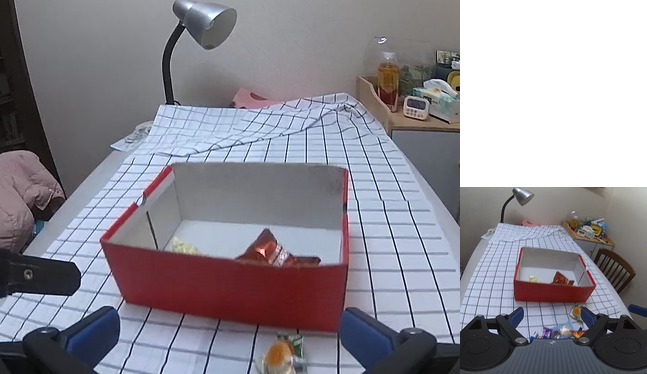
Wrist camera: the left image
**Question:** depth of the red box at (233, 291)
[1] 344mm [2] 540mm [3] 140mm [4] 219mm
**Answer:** [1]

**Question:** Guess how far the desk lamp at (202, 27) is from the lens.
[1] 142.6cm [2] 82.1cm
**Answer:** [2]

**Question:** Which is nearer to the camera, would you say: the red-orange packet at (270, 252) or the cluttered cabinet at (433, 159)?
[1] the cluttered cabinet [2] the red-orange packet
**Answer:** [2]

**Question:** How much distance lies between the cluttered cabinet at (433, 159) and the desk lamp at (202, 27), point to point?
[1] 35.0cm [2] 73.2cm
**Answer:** [2]

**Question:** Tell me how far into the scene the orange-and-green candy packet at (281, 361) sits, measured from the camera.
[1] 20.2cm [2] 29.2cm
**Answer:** [2]

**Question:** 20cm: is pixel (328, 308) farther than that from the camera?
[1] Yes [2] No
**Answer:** [1]

